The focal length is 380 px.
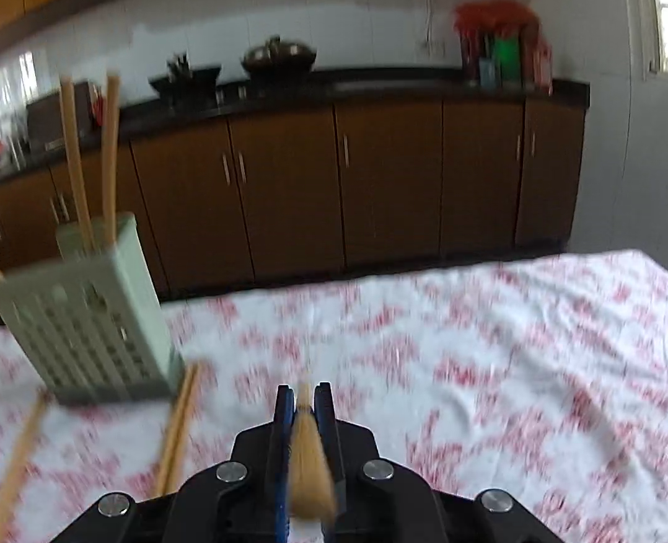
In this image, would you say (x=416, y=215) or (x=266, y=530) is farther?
(x=416, y=215)

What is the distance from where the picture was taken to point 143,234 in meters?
1.352

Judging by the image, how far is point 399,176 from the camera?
1.398 meters

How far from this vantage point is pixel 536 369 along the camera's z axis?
285 millimetres

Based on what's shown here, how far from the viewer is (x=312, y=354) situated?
0.324 m

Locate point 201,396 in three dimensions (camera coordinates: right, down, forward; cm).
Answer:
(-10.6, 10.0, 28.4)

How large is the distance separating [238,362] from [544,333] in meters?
0.289

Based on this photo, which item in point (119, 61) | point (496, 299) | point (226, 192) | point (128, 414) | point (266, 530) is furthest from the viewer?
point (119, 61)

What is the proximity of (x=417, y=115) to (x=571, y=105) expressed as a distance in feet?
2.445

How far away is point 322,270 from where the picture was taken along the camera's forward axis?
155.3 cm

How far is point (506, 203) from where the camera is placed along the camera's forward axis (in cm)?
150.6

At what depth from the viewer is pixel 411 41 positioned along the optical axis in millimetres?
1625

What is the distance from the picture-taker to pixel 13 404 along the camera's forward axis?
0.261 metres

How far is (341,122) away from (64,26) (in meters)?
1.561

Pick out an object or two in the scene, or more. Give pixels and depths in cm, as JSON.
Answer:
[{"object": "holder", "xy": [93, 326], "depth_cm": 23.3}]

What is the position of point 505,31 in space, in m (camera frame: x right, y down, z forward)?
(0.826, -1.140, 1.411)

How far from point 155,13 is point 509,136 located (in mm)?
1677

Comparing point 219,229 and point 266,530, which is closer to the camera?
point 266,530
